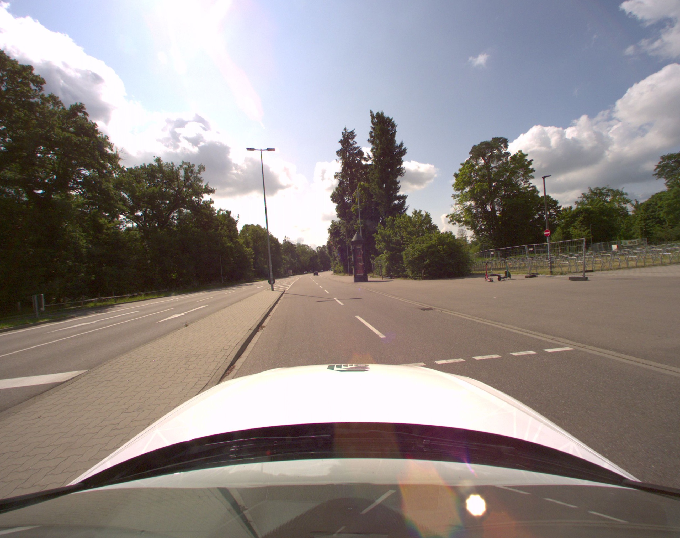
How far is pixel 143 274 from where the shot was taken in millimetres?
34312

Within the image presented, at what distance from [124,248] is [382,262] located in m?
31.2

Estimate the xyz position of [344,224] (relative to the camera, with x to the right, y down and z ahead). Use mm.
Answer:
(-169, -9397, 56231)

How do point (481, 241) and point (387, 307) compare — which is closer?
point (387, 307)

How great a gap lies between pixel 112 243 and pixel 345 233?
125 ft

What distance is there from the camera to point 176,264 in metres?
39.7

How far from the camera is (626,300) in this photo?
747 centimetres

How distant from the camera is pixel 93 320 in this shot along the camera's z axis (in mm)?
11553

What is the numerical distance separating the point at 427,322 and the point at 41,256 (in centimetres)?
3094

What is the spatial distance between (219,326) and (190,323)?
232 centimetres

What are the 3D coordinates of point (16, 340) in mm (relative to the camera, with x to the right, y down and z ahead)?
(-10186, 2241, 7890)

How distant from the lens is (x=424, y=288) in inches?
625

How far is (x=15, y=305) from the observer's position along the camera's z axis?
63.7 ft

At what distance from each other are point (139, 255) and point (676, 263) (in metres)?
56.2

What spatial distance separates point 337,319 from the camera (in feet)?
26.8

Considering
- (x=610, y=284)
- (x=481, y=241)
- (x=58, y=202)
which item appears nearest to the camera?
(x=610, y=284)

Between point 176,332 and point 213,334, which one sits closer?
point 213,334

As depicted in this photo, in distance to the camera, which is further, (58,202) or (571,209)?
(571,209)

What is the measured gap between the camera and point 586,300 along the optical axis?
25.9 ft

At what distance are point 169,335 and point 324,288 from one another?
15210mm

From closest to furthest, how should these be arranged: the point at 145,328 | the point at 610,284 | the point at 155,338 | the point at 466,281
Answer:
the point at 155,338
the point at 145,328
the point at 610,284
the point at 466,281

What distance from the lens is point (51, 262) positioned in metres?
23.7

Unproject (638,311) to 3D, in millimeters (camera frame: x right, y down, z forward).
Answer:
(7162, 1067, 6205)
